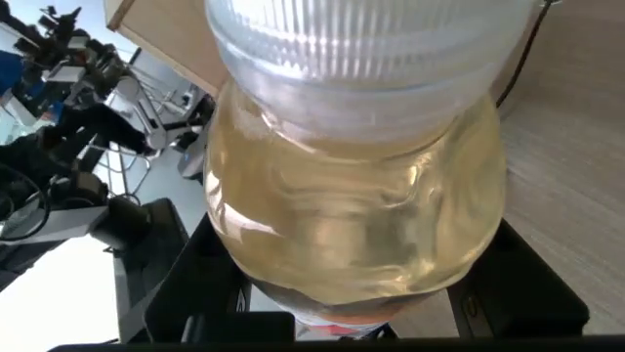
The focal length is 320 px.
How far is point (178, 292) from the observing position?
0.072 metres

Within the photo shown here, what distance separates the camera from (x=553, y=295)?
2.63 inches

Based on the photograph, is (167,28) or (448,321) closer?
(448,321)

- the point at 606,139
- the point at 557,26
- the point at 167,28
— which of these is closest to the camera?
the point at 606,139

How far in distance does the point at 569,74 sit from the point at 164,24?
727mm

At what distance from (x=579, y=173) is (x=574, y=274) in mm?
86

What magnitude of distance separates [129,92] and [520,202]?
185.6 centimetres

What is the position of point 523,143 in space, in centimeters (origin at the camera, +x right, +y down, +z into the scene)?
(20.7, -2.9, 31.0)

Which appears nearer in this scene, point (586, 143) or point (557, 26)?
point (586, 143)

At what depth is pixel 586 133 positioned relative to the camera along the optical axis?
0.282m

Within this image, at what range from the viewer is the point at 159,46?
71.6 centimetres

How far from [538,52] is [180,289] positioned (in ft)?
1.345

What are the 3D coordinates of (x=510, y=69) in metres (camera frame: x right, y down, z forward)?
(0.222, -0.115, 0.355)

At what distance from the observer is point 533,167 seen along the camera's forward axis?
0.297 meters

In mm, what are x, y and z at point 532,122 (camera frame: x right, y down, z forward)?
(218, -50, 313)

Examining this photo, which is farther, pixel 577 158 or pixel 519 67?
pixel 519 67

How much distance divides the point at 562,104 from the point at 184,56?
0.727 meters

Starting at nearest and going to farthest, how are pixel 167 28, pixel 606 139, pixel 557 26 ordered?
1. pixel 606 139
2. pixel 557 26
3. pixel 167 28

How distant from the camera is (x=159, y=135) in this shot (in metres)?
1.867

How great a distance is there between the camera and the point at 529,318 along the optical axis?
0.207 feet

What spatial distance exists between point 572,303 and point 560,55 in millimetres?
357

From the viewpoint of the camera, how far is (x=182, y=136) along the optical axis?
198.0 centimetres

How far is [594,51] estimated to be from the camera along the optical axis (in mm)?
305
